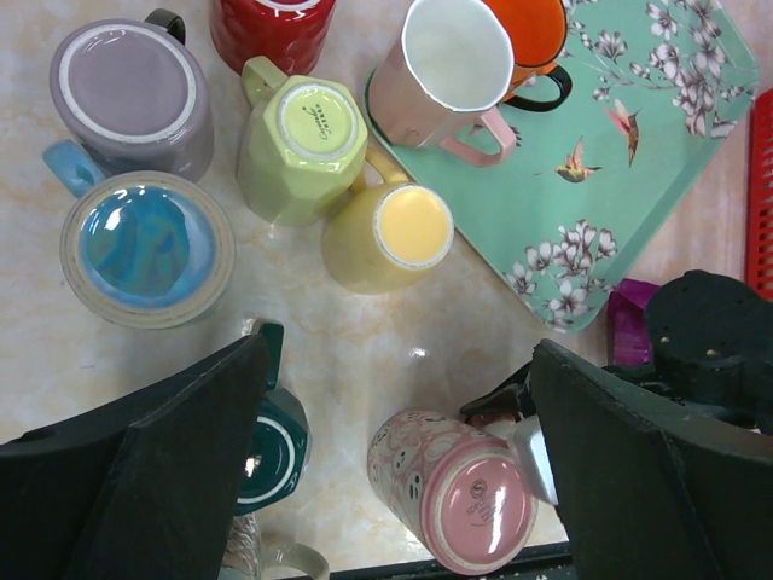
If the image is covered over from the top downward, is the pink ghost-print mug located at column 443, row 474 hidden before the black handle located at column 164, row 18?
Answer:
no
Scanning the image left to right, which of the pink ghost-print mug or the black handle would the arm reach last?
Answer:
the pink ghost-print mug
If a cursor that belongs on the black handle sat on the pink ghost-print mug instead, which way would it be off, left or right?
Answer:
right
